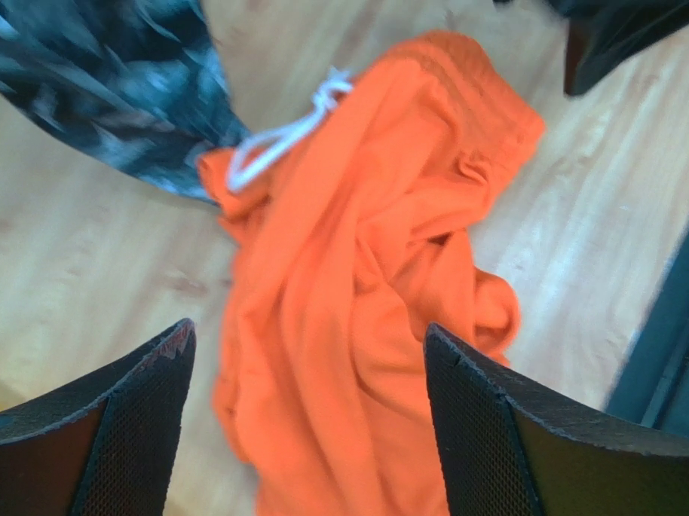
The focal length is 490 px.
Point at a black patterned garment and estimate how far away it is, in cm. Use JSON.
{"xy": [142, 117], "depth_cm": 30.1}
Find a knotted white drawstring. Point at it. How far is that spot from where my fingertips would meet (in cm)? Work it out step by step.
Where the fingertips would meet: at (309, 338), depth ≈ 14.9 cm
Knotted white drawstring: at (286, 134), depth ≈ 32.6 cm
Forward = object depth - fingertip depth = 32.6 - 14.9 = 17.7 cm
Right of the fingertips ≈ -1.6 cm
Down from the fingertips ≈ -11.3 cm
Total distance = √(forward² + right² + down²) = √(17.7² + (-1.6)² + (-11.3)²) = 21.1 cm
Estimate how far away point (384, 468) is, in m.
0.276
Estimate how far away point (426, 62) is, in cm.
30.1
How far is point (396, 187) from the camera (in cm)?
28.3
